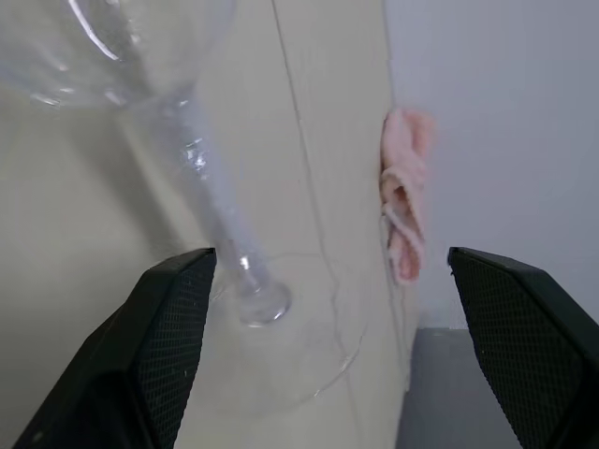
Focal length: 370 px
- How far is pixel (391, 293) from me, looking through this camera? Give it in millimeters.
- 576 mm
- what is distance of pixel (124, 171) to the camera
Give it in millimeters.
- 114 mm
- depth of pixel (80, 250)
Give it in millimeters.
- 101 mm
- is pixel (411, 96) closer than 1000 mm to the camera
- Yep
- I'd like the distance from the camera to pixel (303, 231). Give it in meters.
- 0.265 m
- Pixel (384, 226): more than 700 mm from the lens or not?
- Nope
